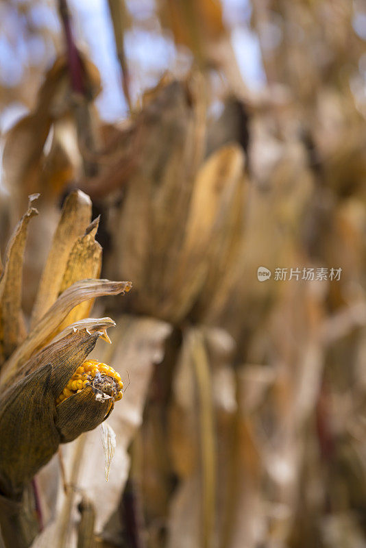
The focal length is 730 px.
Estimate how far from the lens the spot at [121, 425] is. 579mm
Estimate how far from the lens the dried leaf located at [61, 251] is. 479mm
Estimate how far from the lens the spot at [162, 105] is. 655mm
Estimate how far from the lens the spot at [68, 354] is. 416mm
Estimate how far from the lens the spot at [150, 190] is. 667mm
Work out how far the spot at [162, 105] is from the dried leaf located at [61, 251]. 231mm
What distance is there between the spot at [68, 354] and the spot at [121, 425]? 180mm
